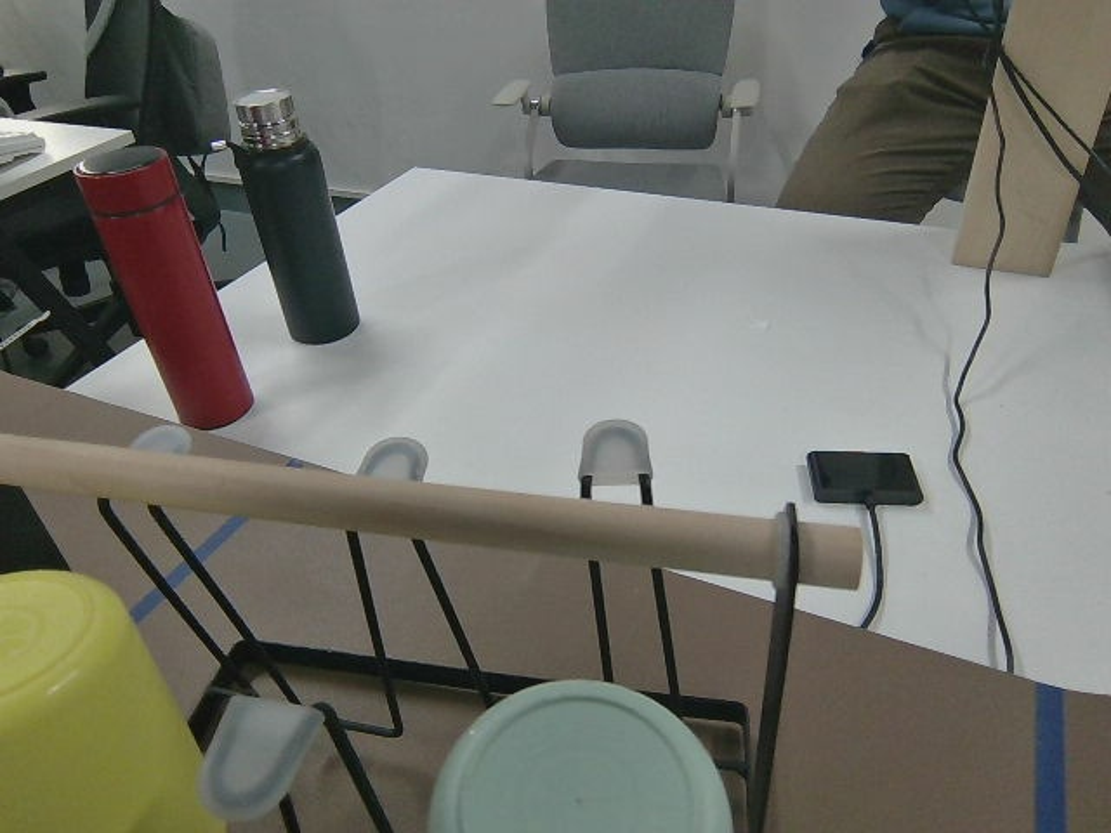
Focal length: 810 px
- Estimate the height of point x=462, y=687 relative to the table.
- Approx. 10.8 cm.
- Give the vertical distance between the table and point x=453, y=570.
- Approx. 10.2 cm.
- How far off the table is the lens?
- Approx. 40.8 cm.
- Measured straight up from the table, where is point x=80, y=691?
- Approx. 25.7 cm.
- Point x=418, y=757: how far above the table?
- Approx. 10.7 cm.
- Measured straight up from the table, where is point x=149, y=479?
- Approx. 27.7 cm.
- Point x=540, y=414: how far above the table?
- Approx. 0.0 cm.
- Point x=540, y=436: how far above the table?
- Approx. 0.0 cm.
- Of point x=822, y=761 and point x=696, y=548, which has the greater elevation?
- Point x=696, y=548.
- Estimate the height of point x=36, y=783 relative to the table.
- Approx. 24.6 cm.
